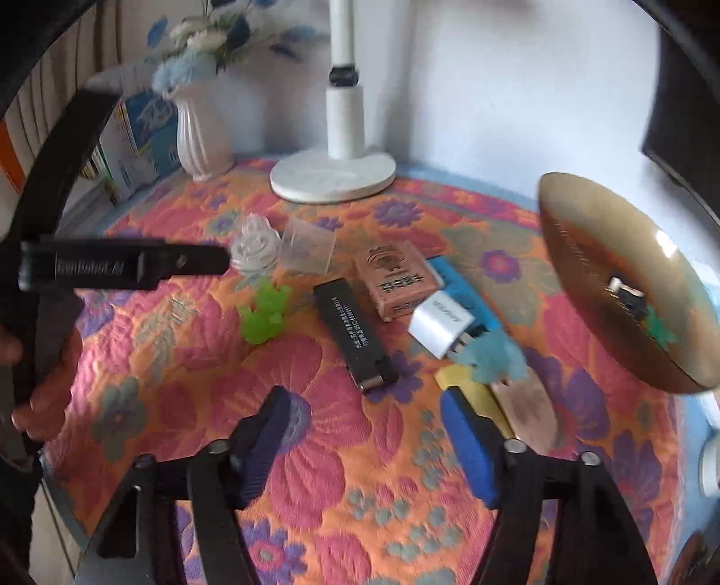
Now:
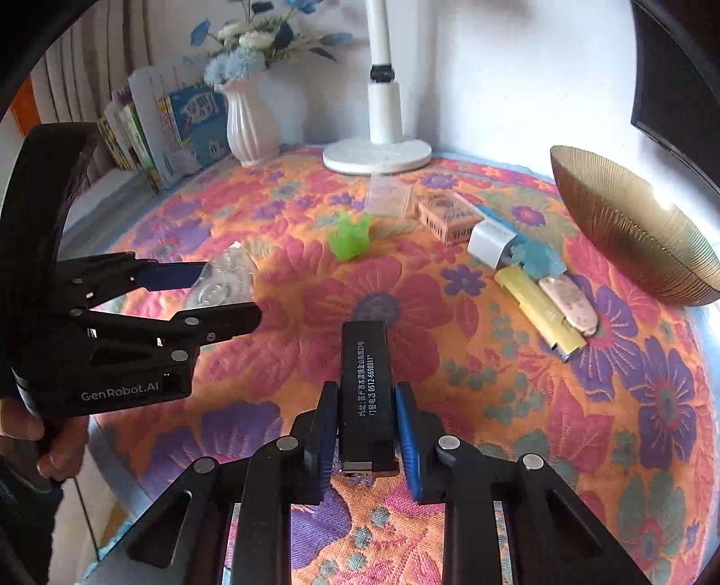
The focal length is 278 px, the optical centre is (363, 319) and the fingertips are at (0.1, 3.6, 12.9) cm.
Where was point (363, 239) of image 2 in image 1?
[277, 321]
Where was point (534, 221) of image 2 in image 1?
[506, 275]
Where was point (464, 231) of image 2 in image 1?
[407, 304]
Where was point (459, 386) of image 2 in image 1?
[362, 522]
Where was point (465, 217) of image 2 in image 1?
[411, 284]
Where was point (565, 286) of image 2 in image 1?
[525, 388]
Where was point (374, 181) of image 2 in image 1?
[297, 229]
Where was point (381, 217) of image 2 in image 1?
[312, 276]
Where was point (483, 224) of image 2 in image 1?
[429, 304]
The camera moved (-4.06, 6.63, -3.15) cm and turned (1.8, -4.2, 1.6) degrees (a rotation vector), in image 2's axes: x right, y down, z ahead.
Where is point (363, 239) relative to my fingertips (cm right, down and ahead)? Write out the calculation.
In image 1: (277, 321)
Lens distortion: small
Corrected for the turn = (277, 321) rotated by (-1.8, 4.2, -1.6) degrees = (299, 332)
Shift in y = 332 − 239 = 93 px
Pixels from centre = 332 − 319 = 13 px
Depth = (focal length × move down − pixels from centre × move ahead) / shift = (278 × 6.63 − 13 × (-3.15)) / 93 = (1843.14 − (-40.95)) / 93 = 1884.09 / 93 = 20.3 cm
Right of the camera = (x − centre x) × depth / focal length = (363 − 363) × 20.3 / 278 = 0.0 cm
Down from the camera = (y − centre y) × depth / focal length = (239 − 319) × 20.3 / 278 = -5.8 cm
From the fingertips = (right, down, depth) − fingertips = (0.0, -5.8, 20.3) − (0.1, 3.6, 12.9) = (-0.1, -9.4, 7.4) cm
Would closing now pinch that exact spot? no
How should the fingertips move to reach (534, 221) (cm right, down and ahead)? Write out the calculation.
In image 1: (506, 275)
Lens distortion: too large to triangulate
Depth by eye ≈ 23.5 cm
Right of the camera ≈ 17.7 cm
Down from the camera ≈ -10.1 cm
From the fingertips = (right, down, depth) − fingertips = (17.7, -10.1, 23.5) − (0.1, 3.6, 12.9) = (17.6, -13.7, 10.6) cm
Would closing now pinch that exact spot? no
